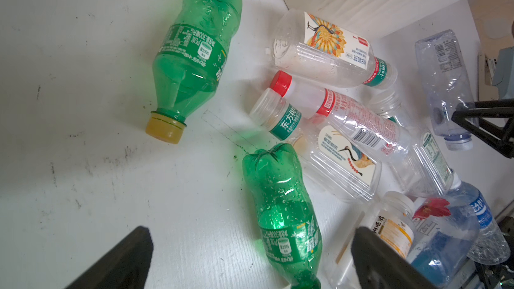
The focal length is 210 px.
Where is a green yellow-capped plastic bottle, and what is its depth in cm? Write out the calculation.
Location: (284, 218)
Edge pixels: (261, 236), (317, 220)
Span in pixels = sqrt((317 - 261)^2 + (236 - 220)^2) = 58 px
Physical span: about 5.7 cm
Distance from the camera = focal length * physical span / span in pixels = 210 * 5.7 / 58 = 20.6 cm
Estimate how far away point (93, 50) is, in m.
0.20
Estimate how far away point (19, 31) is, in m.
0.18
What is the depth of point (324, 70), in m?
0.26
